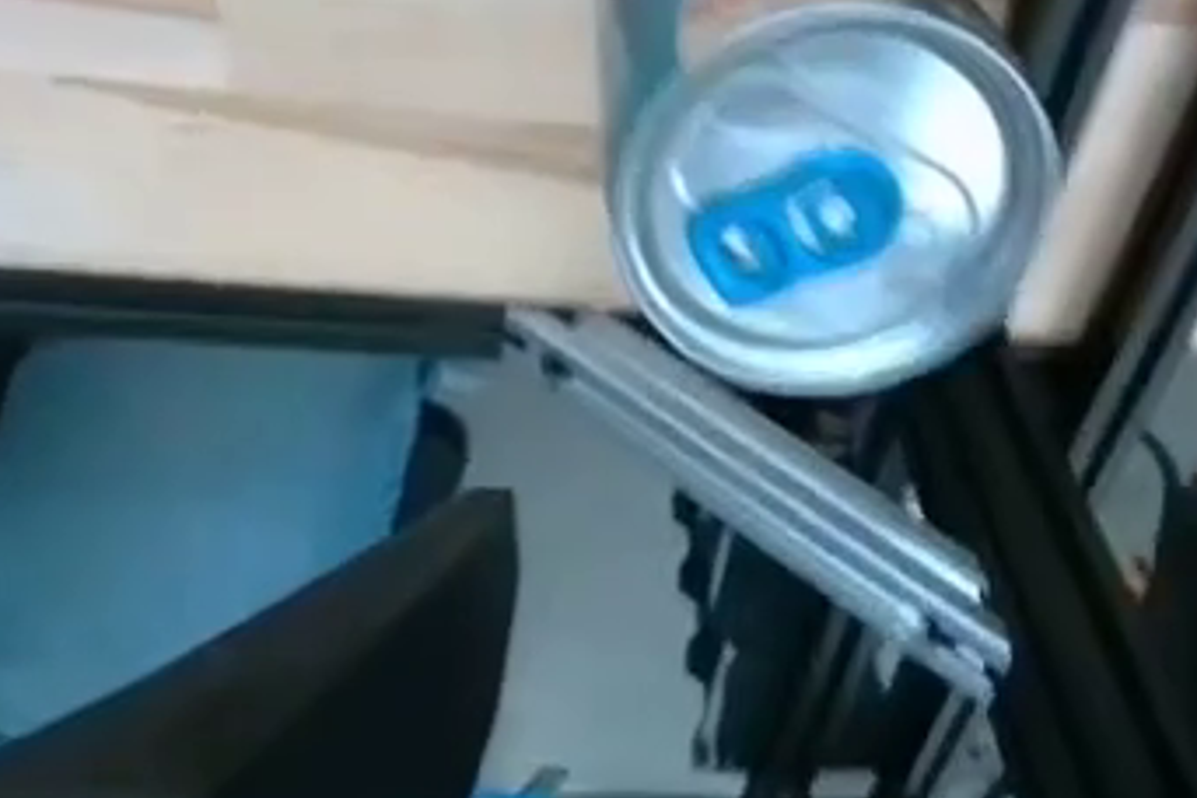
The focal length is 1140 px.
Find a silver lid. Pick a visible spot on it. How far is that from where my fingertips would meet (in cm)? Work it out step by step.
Where the fingertips would meet: at (861, 544), depth: about 10.9 cm
Silver lid: at (866, 85), depth: about 12.4 cm
Ahead = object depth - fingertip depth = 12.4 - 10.9 = 1.5 cm
Right of the fingertips: about 0.2 cm
Down from the fingertips: about -4.8 cm
Straight-line distance = sqrt(ahead^2 + right^2 + down^2) = sqrt(1.5^2 + 0.2^2 + (-4.8)^2) = 5.0 cm
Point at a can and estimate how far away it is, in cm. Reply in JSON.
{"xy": [834, 166], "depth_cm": 12.8}
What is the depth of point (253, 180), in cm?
26.7
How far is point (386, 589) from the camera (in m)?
0.081
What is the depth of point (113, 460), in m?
0.521
